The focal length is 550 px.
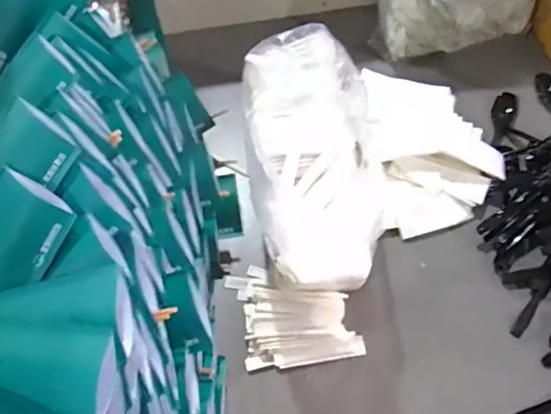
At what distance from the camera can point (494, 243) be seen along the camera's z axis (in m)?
0.64

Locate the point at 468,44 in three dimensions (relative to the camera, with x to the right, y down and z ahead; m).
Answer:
(0.287, -0.241, 0.801)

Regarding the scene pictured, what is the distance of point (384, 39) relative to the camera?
0.78 metres

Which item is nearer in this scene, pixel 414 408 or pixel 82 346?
pixel 82 346

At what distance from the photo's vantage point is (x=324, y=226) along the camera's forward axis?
59.1 cm

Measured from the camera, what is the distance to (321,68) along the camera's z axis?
0.59 metres

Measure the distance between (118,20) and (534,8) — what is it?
598mm

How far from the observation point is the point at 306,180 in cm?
59.3

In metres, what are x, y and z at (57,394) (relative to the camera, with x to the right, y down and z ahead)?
(-0.159, 0.137, 0.407)

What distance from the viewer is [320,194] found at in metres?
0.59

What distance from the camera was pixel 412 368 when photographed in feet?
1.88

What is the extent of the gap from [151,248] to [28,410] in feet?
0.53

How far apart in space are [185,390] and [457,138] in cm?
45.1

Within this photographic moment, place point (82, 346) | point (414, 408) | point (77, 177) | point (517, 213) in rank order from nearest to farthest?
point (82, 346) → point (77, 177) → point (414, 408) → point (517, 213)

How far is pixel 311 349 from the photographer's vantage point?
574mm

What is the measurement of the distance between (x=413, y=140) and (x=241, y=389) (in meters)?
0.36

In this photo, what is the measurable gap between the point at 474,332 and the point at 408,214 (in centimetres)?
15.4

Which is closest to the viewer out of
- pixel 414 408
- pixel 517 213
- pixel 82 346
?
pixel 82 346

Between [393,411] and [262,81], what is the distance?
1.216 feet

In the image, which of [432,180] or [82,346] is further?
[432,180]

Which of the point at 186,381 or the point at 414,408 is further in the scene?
the point at 414,408

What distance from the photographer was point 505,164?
26.58 inches

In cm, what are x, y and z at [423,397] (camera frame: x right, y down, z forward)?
(15.3, 19.7, 56.0)
